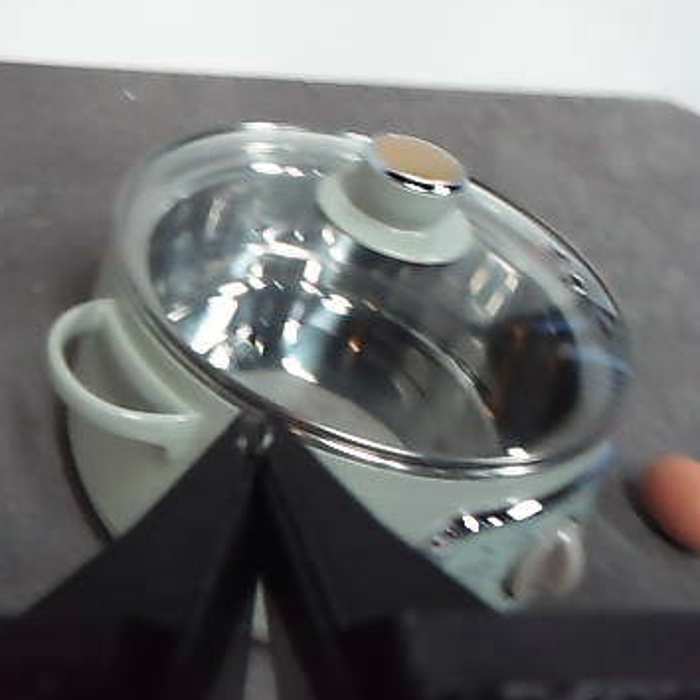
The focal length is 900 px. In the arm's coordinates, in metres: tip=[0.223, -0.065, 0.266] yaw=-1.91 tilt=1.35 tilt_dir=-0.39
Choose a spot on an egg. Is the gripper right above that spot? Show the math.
Egg: pixel (691, 503)
Spot straight below the gripper: below the image
Gap right in the image: about 0.297 m
Gap up in the image: about 0.245 m
Image right, in the arm's axes = (cos(yaw), sin(yaw)) = (cos(-1.91), sin(-1.91)) = (-0.333, -0.943)
Image up, in the arm's axes = (-sin(yaw), cos(yaw)) = (0.943, -0.333)
Move = gap right * image right + gap up * image up = 0.297 * (-0.333, -0.943) + 0.245 * (0.943, -0.333) = (0.132, -0.362) m
Goal = tip + move = (0.223, -0.065) + (0.132, -0.362) = (0.355, -0.427) m
Distance to move = sqrt(0.132^2 + (-0.362)^2) = 0.385 m
Lined up (within 0.02 m)? 0.385 >= 0.02, so no
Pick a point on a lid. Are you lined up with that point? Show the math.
Lid: pixel (327, 295)
Spot straight below the gripper: below the image
Gap right in the image: about 0.086 m
Gap up in the image: about 0.320 m
Image right, in the arm's axes = (cos(yaw), sin(yaw)) = (cos(-1.91), sin(-1.91)) = (-0.333, -0.943)
Image up, in the arm's axes = (-sin(yaw), cos(yaw)) = (0.943, -0.333)
Move = gap right * image right + gap up * image up = 0.086 * (-0.333, -0.943) + 0.320 * (0.943, -0.333) = (0.273, -0.188) m
Goal = tip + move = (0.223, -0.065) + (0.273, -0.188) = (0.496, -0.253) m
Distance to move = sqrt(0.273^2 + (-0.188)^2) = 0.331 m
Lined up (within 0.02 m)? 0.331 >= 0.02, so no
